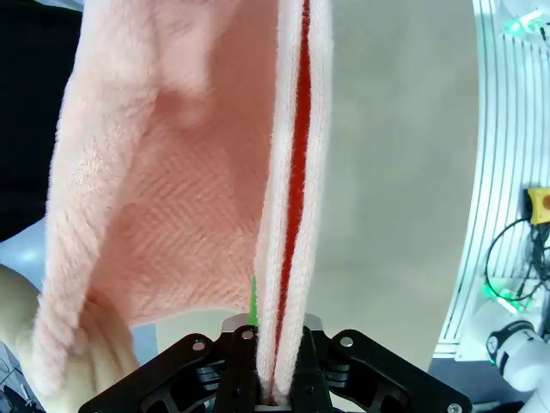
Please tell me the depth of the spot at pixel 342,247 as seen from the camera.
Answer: around 531 millimeters
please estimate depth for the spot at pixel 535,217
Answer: around 524 millimeters
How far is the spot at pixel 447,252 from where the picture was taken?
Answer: around 498 millimeters
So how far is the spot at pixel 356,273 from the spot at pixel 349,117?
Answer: around 270 millimeters
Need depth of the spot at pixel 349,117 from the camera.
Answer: around 491 millimeters
